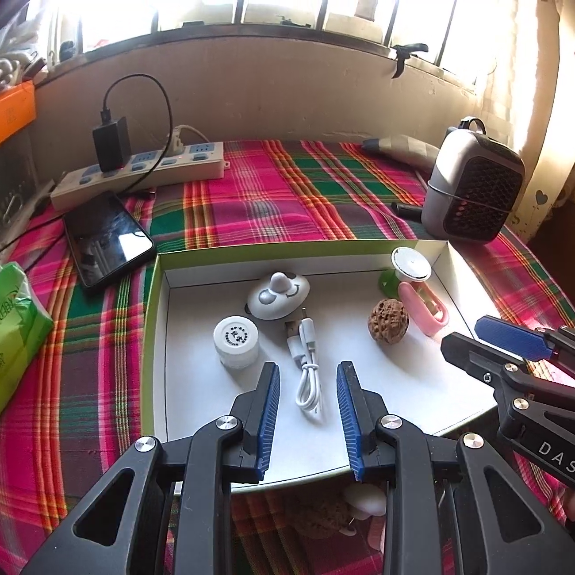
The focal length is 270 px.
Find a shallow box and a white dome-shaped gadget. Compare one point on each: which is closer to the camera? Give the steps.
Shallow box: pixel (154, 336), depth ~ 13.9 cm
White dome-shaped gadget: pixel (279, 295), depth ~ 17.2 cm
Comparison: 13.9 < 17.2
Closer to the camera: shallow box
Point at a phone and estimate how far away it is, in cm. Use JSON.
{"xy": [106, 241], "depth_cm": 20.0}
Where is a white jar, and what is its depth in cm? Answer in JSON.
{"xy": [235, 342], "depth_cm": 15.0}
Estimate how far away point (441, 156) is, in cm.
22.5
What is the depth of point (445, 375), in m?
0.18
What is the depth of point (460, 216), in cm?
25.0
